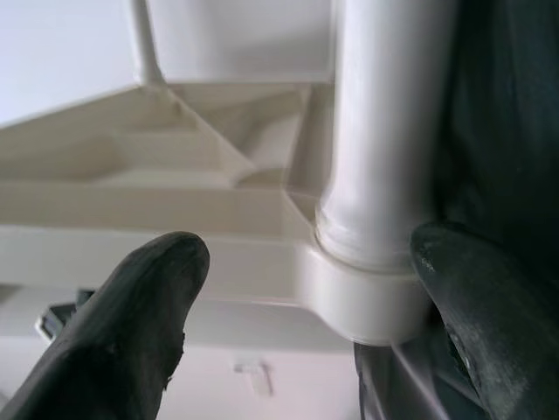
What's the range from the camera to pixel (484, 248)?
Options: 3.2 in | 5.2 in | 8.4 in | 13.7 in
3.2 in
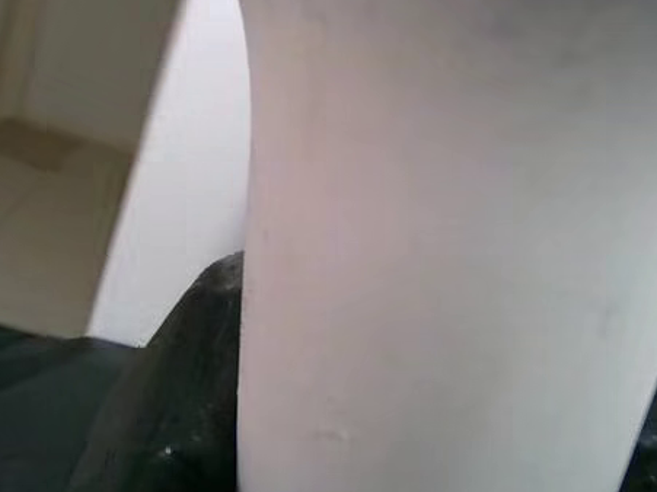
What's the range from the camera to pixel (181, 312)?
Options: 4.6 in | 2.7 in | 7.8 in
2.7 in
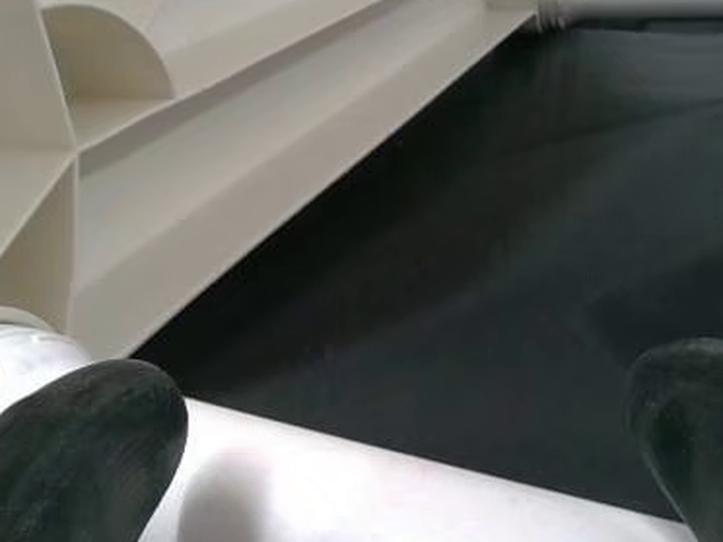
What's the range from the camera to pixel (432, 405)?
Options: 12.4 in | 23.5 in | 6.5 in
6.5 in
